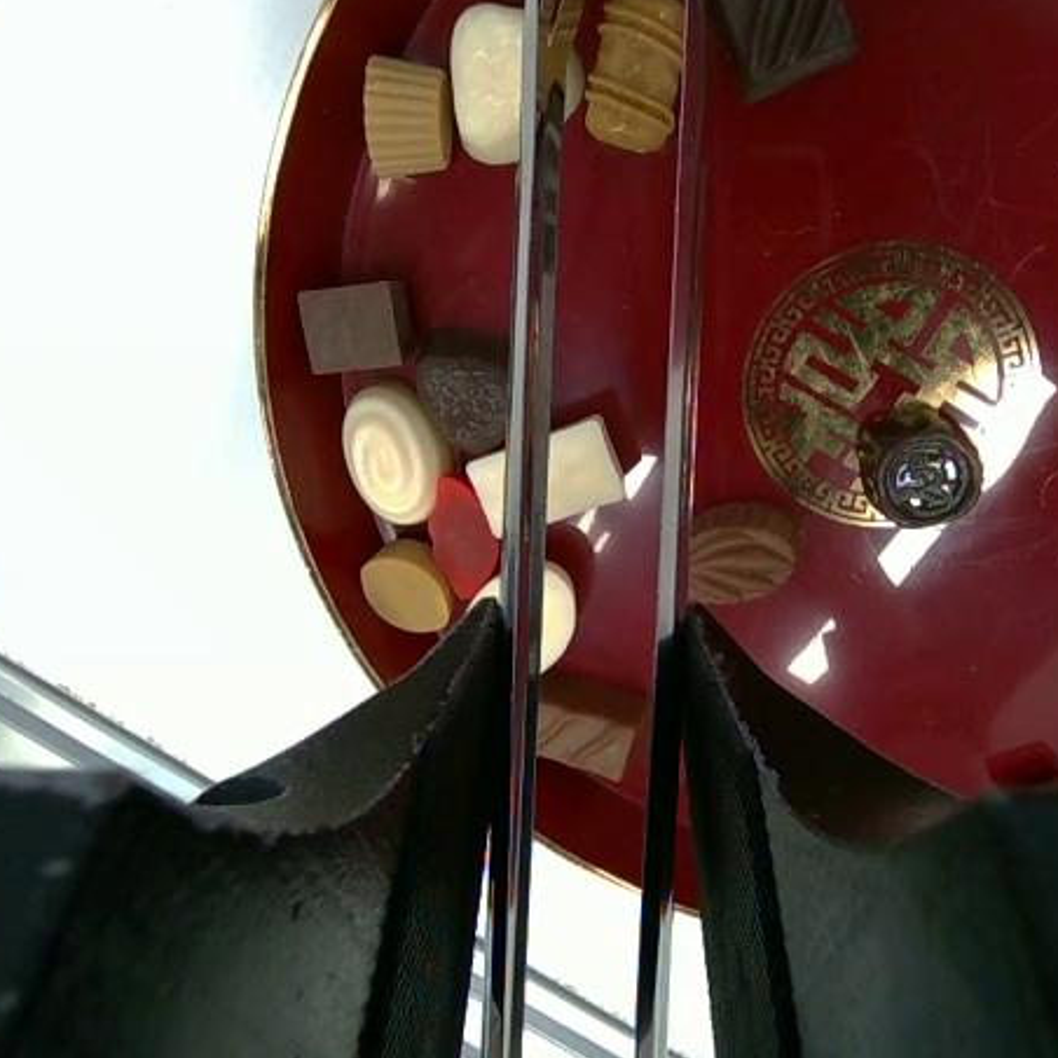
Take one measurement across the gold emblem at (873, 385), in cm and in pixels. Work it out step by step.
Physical size: about 7.0 cm
Opposite edges: (751, 441), (1026, 317)
Size in the image = sqrt((1026 - 751)^2 + (441 - 317)^2) = 302 px
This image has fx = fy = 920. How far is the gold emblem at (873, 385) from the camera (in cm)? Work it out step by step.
Depth = focal length * physical size / size in the image = 920 * 7.0 / 302 = 21.3 cm
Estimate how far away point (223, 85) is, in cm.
22.5
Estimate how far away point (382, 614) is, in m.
0.247
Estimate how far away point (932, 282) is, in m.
0.212
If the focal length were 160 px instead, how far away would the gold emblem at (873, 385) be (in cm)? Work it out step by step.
Depth = focal length * physical size / size in the image = 160 * 7.0 / 302 = 3.7 cm
